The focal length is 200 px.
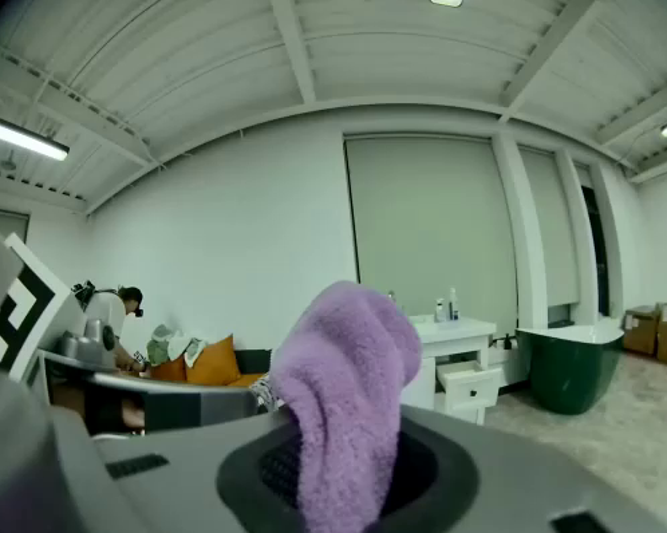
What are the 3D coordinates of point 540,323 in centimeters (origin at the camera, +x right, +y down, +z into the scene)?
(187.3, 45.6, 124.7)

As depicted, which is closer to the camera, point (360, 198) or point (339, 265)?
point (339, 265)

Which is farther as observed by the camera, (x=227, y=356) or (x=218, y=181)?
(x=218, y=181)

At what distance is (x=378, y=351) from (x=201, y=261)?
2024mm

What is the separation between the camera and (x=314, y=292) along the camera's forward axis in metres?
1.53

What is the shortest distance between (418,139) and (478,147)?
670mm

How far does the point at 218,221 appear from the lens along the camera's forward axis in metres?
1.72

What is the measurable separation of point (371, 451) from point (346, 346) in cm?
4.6

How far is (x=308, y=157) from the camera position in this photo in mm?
1689

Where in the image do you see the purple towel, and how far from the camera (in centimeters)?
(351, 407), 6.6 centimeters

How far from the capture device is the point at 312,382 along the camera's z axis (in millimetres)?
72

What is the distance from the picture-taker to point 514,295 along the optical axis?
1494 mm

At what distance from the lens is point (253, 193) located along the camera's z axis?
1710 mm

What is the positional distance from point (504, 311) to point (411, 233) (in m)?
1.17

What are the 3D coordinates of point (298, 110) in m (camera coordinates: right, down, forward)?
(-0.339, -1.397, 1.629)

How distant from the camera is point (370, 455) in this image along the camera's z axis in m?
0.06

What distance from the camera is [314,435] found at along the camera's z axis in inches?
2.51

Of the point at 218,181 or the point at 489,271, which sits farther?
the point at 218,181
